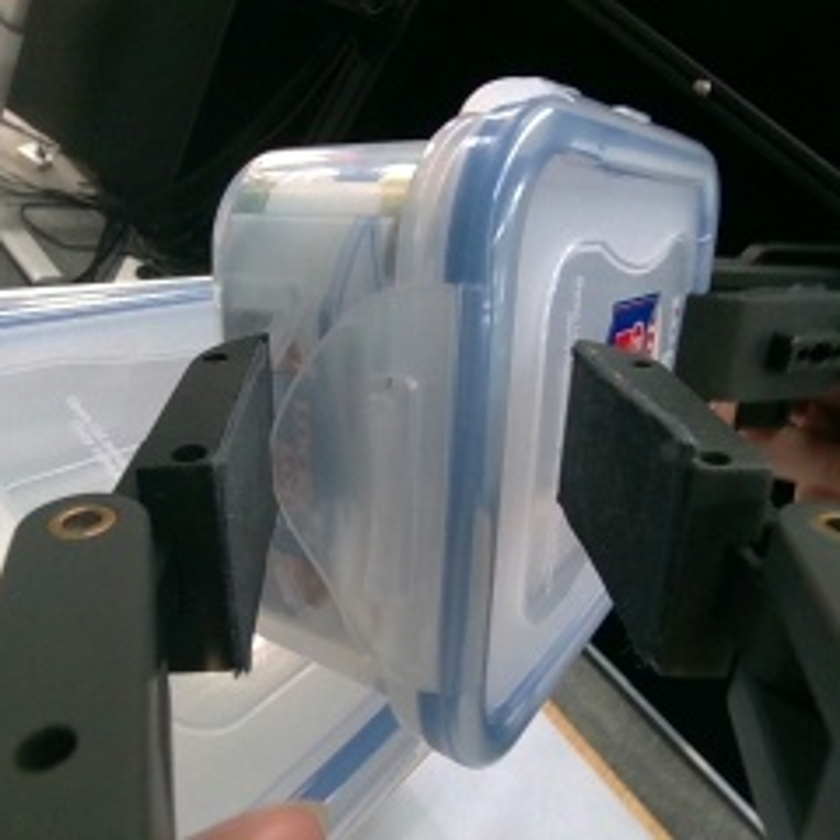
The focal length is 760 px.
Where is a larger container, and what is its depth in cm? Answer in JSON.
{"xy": [425, 260], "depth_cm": 10.0}
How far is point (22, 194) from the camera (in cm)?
185.4
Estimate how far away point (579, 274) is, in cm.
13.1
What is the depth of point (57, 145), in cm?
192.1
